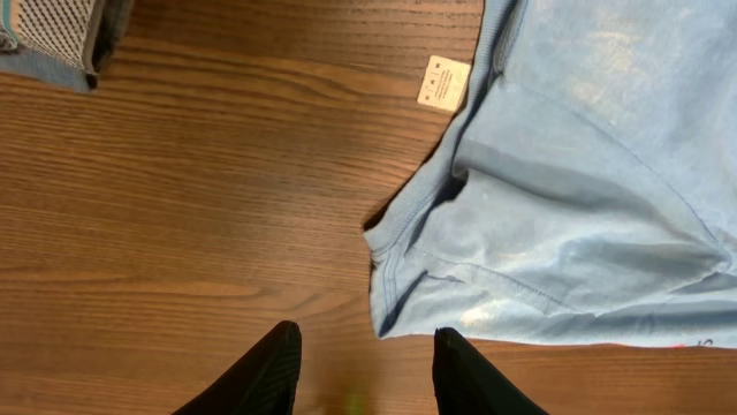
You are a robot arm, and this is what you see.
- In this gripper camera view, is the small white tag narrow enough to fit between fingers that open to 5 centimetres? Return JSON.
- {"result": true}
- vertically in the picture, does the blue fabric located at <551, 240> go down or up to reach the small white tag? Return JSON.
- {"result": "up"}
